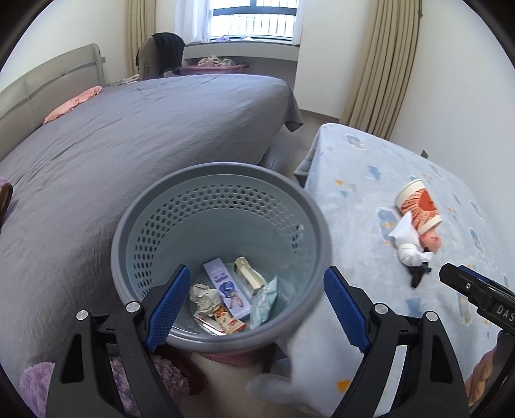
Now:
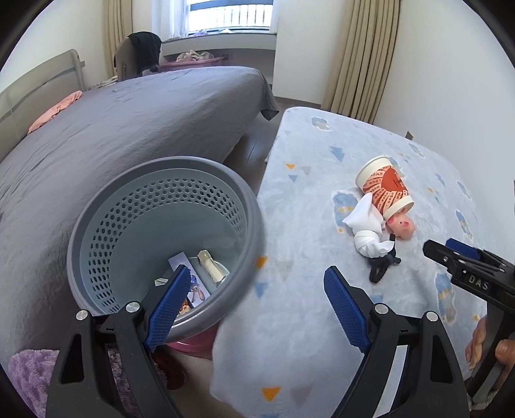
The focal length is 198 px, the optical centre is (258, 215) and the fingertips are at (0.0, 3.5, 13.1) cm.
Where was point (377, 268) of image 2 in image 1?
[416, 275]
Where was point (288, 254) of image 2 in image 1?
[350, 263]
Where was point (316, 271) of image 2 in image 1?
[372, 277]
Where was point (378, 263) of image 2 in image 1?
[416, 271]
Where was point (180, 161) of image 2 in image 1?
[235, 168]
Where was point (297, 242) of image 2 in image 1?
[355, 253]
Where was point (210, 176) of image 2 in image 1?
[269, 186]
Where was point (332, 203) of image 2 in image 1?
[377, 218]
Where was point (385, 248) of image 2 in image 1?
[427, 258]
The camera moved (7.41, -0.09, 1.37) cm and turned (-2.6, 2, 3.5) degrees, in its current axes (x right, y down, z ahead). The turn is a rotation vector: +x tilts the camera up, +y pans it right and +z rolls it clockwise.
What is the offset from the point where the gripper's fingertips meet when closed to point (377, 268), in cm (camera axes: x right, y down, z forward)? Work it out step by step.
Same point in image 1: (416, 275)
Lens distortion: too large to triangulate
Depth by eye ≈ 18.2 cm
Right of the camera ≈ 13.0 cm
Down from the camera ≈ 5.8 cm
From the fingertips = (right, down, depth) - fingertips = (13.0, 5.8, 18.2) - (0.0, 3.5, 13.1) = (13.0, 2.3, 5.1) cm
Would the fingertips close on that exact spot? no
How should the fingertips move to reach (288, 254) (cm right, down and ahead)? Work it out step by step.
Same point in image 1: (350, 263)
Lens distortion: too large to triangulate
Depth by eye ≈ 20.9 cm
Right of the camera ≈ 3.2 cm
Down from the camera ≈ 4.3 cm
From the fingertips = (right, down, depth) - fingertips = (3.2, 4.3, 20.9) - (0.0, 3.5, 13.1) = (3.2, 0.8, 7.8) cm
Would the fingertips close on that exact spot? no
